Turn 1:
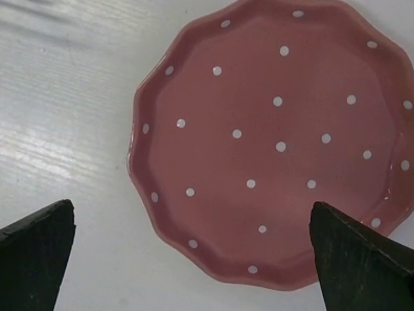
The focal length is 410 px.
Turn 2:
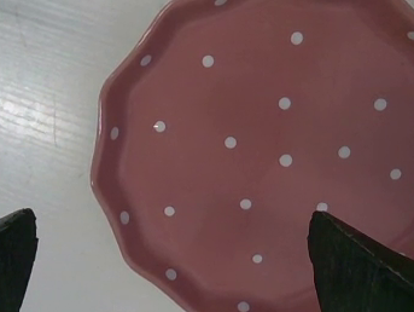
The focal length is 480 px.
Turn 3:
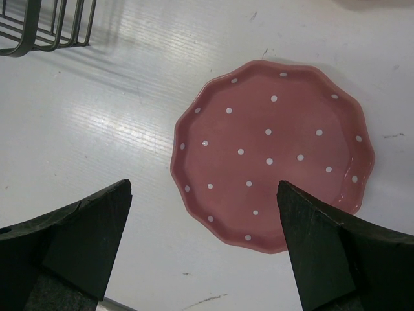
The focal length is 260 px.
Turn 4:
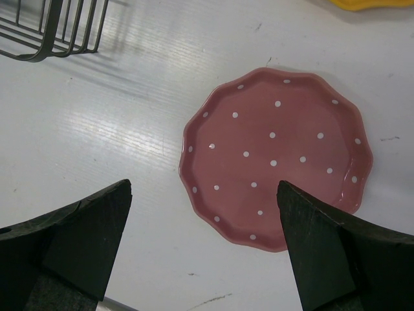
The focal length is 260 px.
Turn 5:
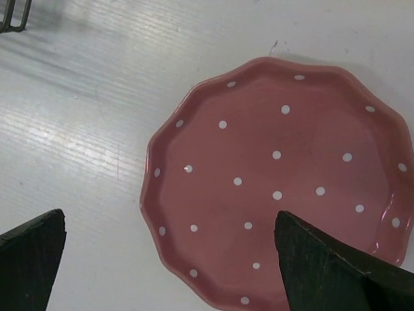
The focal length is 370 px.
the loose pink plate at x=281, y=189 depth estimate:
11.0 inches
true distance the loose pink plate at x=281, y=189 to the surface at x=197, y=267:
3.6 inches
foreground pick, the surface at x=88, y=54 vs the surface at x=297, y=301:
the surface at x=297, y=301
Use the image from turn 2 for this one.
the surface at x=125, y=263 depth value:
11.3 inches
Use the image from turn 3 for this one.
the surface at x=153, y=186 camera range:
12.1 inches
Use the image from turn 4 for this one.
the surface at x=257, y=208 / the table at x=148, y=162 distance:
5.6 inches
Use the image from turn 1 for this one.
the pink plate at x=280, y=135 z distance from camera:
11.1 inches
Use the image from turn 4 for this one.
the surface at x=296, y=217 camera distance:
4.5 inches
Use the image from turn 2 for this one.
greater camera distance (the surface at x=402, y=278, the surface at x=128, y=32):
the surface at x=128, y=32
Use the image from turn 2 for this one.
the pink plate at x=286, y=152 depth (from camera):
10.2 inches
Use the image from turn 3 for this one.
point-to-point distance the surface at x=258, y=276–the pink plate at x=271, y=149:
6.3 inches
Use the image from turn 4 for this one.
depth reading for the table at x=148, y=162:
12.3 inches
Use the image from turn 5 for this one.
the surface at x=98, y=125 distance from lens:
11.7 inches
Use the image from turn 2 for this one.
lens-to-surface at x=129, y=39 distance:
9.9 inches
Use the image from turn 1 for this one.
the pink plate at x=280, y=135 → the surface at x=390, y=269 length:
7.9 inches
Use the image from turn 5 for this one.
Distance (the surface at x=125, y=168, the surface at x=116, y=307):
5.2 inches
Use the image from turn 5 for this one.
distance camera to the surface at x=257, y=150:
10.9 inches
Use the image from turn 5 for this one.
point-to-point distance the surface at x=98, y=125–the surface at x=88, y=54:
2.2 inches
